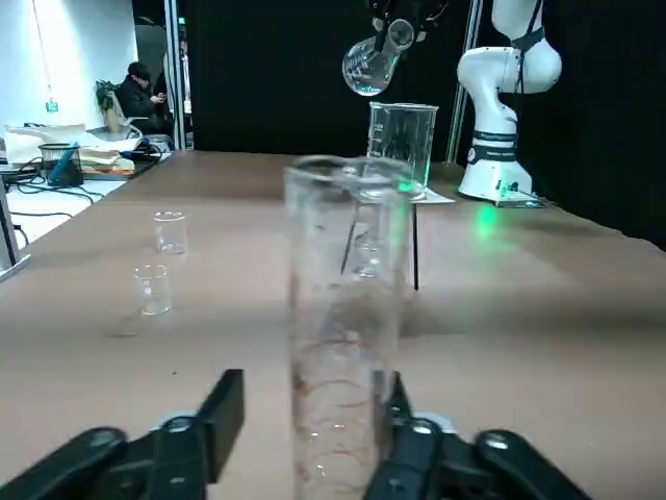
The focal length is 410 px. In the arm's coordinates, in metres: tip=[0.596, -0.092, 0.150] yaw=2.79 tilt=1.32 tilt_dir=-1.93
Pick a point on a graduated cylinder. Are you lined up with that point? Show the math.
Graduated cylinder: pixel (343, 270)
Where the gripper would land if lowered vertically: (313, 386)
Error right in the picture ~ 0.008 m
Error up in the picture ~ -0.017 m, ignoring height (the point only appears above the landing spot because of the viewpoint)
Picture right, in the arm's axes = (cos(yaw), sin(yaw)) = (cos(2.79), sin(2.79)) = (-0.939, 0.344)
Picture up, in the arm's axes = (-sin(yaw), cos(yaw)) = (-0.344, -0.939)
Move = error right * picture right + error up * picture up = 0.008 * (-0.939, 0.344) + (-0.017) * (-0.344, -0.939) = (-0.002, 0.019) m
Target = tip + move = (0.596, -0.092) + (-0.002, 0.019) = (0.594, -0.073) m
Length of the move = sqrt((-0.002)**2 + 0.019**2) = 0.019 m
Lined up (within 0.02 m)? 0.019 < 0.02, so yes
